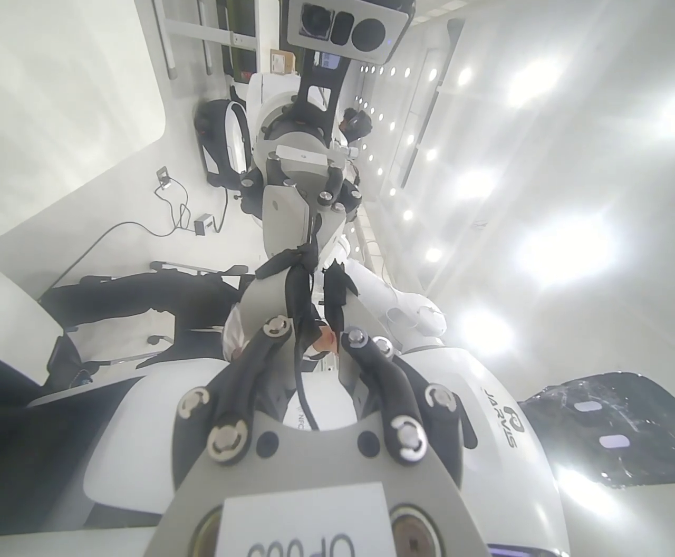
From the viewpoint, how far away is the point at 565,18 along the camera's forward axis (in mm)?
3075

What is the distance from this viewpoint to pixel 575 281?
114.96 inches

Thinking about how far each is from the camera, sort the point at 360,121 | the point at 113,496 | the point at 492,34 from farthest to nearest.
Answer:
the point at 492,34
the point at 360,121
the point at 113,496

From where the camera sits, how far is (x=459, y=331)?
4229mm

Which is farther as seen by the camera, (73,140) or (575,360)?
(575,360)

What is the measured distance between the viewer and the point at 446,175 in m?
4.572

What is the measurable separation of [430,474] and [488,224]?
4741mm

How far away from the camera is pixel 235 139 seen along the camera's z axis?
2.022 metres

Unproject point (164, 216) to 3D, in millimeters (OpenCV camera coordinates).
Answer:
(-1085, -407, 1592)

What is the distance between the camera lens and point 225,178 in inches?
84.98

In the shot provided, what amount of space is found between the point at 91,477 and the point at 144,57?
23.26 inches

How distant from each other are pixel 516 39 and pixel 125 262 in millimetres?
5743

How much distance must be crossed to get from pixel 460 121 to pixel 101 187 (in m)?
5.385

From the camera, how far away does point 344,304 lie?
11.1 centimetres

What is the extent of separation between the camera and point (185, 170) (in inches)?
71.07

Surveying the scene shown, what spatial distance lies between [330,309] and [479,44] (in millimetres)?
6183

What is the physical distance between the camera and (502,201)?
369.7cm

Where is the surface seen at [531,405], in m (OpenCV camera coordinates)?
(0.402, 0.251, 0.457)

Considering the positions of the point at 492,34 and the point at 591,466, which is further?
the point at 492,34

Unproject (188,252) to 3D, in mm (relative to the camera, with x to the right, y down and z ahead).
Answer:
(-1136, -199, 1963)

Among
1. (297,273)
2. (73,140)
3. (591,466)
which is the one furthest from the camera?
(591,466)

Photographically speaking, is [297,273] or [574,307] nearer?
[297,273]

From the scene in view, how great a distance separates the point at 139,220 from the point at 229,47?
6.581 feet
